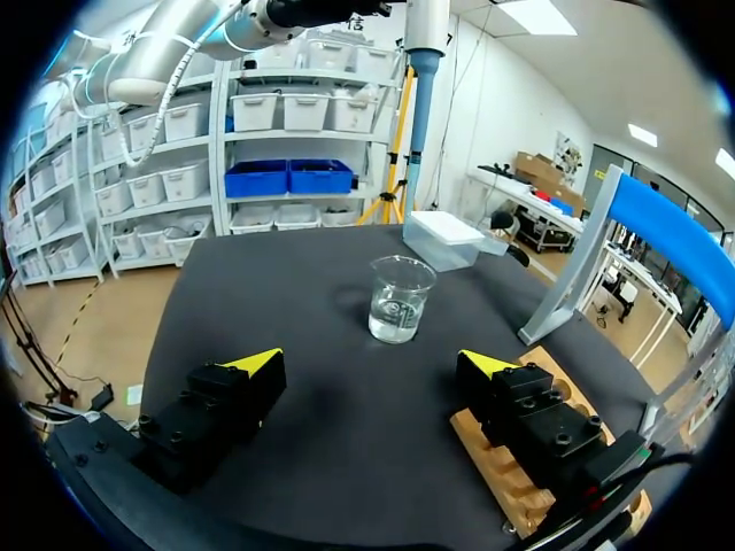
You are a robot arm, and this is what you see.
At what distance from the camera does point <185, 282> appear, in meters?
About 0.291 m
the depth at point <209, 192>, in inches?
About 54.4 in
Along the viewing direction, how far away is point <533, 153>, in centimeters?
About 269.8 cm
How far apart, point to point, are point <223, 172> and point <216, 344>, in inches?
About 57.8 in
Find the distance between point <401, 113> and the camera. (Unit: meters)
About 1.335 m
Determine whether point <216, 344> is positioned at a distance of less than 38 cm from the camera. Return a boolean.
True
